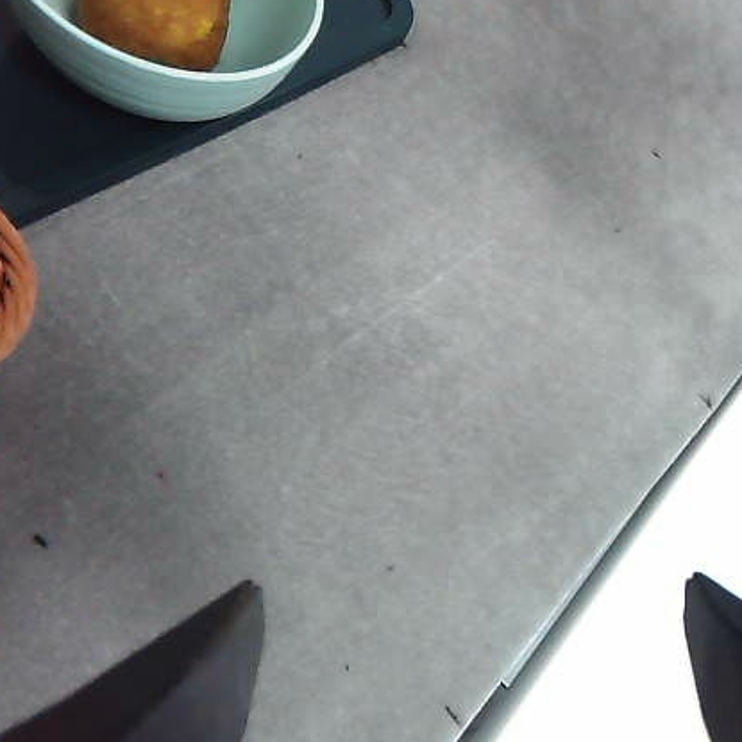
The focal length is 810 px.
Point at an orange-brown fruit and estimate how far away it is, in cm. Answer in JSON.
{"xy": [163, 18], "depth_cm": 30.9}
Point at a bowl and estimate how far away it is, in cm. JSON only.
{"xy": [278, 9], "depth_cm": 34.9}
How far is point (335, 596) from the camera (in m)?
0.31
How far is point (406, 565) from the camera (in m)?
0.32
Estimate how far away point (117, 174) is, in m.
0.32
